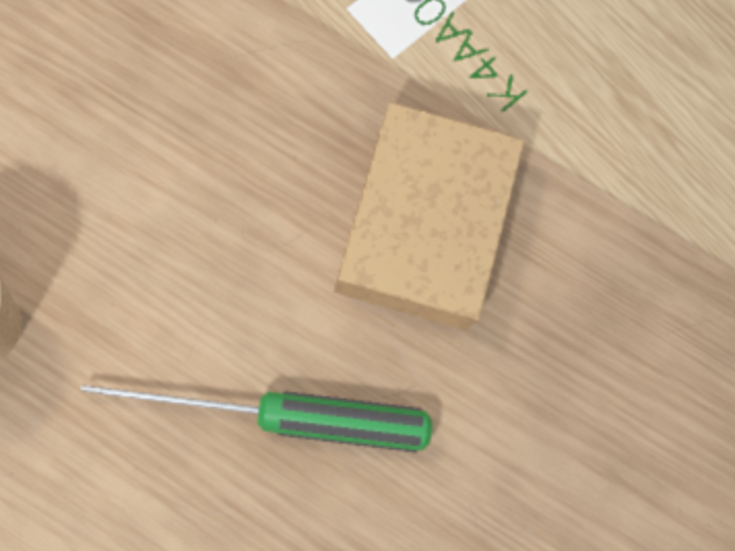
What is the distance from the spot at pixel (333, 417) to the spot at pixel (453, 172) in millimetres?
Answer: 123
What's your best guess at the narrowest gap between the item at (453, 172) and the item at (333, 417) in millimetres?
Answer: 42
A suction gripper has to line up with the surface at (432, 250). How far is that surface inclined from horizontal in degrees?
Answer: 0
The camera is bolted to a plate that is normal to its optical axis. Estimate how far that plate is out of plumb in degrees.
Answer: 76
